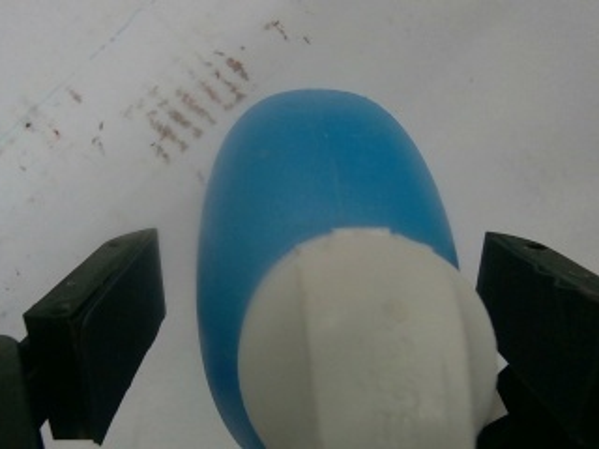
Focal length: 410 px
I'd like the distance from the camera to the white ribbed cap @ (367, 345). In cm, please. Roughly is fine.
4 centimetres from the camera.

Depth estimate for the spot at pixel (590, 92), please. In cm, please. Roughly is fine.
About 25 centimetres from the camera.

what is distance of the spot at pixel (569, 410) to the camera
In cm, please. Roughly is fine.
The camera is 7 centimetres from the spot at pixel (569, 410).

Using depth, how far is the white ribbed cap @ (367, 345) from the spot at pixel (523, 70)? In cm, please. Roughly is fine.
That's roughly 26 centimetres.

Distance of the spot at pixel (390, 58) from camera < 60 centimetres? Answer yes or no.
yes

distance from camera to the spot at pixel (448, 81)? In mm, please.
246 millimetres, roughly.

